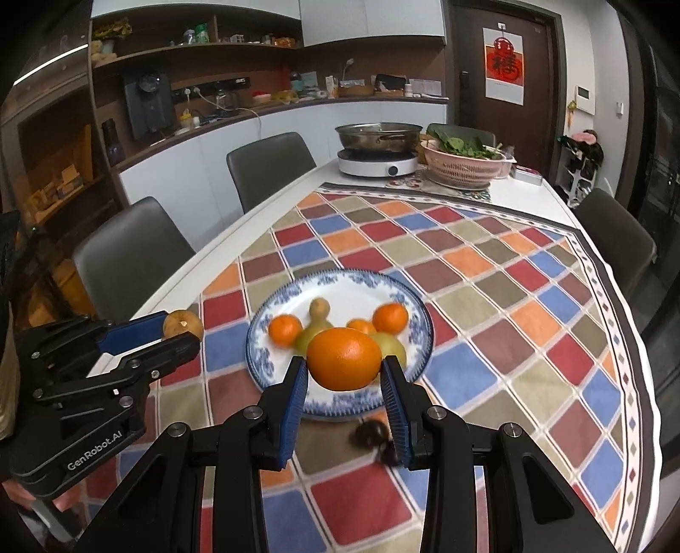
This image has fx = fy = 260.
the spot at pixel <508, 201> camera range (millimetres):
572
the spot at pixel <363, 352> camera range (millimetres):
109
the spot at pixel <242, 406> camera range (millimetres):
245
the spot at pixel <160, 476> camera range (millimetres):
44
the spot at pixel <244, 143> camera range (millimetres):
1065
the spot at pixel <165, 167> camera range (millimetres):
744
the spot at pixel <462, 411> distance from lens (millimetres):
220
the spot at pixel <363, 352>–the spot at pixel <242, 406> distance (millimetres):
202
